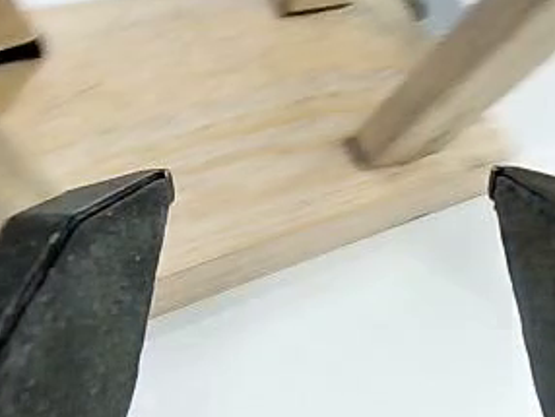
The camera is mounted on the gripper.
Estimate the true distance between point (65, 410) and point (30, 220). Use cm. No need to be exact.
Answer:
Around 2 cm, point to point.
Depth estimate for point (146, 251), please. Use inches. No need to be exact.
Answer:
Depth: 4 in.
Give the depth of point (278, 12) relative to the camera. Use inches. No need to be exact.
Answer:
Roughly 10 in from the viewpoint.
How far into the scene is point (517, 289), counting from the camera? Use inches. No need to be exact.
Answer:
Estimated at 4 in.
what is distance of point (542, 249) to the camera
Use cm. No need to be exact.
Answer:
8 cm from the camera.
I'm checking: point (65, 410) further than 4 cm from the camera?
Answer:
Yes.
